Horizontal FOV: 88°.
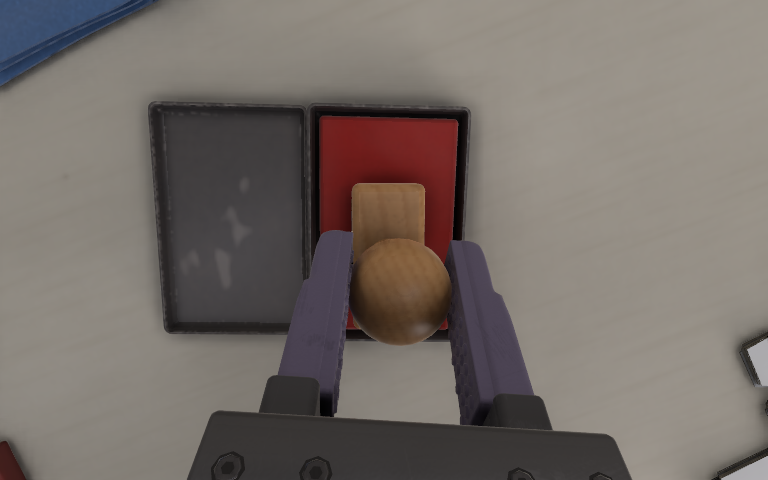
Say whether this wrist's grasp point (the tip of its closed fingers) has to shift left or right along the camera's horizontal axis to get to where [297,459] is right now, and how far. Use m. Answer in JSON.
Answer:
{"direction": "left", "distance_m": 0.018}

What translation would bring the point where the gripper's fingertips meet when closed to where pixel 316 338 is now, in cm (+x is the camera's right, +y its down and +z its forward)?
(-2.0, 1.7, -4.0)

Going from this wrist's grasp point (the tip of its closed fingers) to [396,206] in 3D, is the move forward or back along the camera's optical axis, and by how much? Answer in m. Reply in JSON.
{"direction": "forward", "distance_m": 0.030}

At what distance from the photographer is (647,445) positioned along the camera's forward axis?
0.732 feet

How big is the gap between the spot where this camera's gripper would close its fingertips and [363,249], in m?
0.04

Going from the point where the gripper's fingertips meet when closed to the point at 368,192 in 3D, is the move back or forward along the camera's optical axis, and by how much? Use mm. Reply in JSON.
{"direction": "forward", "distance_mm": 28}

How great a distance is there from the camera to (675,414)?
0.22 meters

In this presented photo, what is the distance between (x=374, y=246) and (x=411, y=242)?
0.036 feet

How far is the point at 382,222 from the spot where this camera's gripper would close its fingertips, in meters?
0.03

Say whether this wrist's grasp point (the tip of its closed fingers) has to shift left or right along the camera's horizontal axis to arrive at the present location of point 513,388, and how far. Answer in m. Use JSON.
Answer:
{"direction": "right", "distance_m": 0.023}

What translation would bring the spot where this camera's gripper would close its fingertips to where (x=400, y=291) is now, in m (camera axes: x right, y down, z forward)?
(-0.001, 0.009, -0.025)

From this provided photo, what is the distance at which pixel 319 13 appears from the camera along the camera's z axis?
18.1 cm

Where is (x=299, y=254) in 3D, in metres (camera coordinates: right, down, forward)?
(-0.042, 0.007, 0.196)

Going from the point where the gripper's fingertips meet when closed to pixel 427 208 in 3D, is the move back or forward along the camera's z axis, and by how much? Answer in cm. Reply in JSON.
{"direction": "forward", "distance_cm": 5.3}

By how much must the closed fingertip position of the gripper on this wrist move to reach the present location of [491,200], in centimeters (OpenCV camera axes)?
(4.9, -2.5, 6.7)

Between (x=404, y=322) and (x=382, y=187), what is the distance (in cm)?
6.8

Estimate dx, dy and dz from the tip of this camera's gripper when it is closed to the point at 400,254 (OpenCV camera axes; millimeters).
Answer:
(0, -1, -21)

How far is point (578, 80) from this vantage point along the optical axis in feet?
0.62

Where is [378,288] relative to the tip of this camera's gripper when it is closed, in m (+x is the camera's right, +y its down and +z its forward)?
(-0.006, 0.008, -0.023)
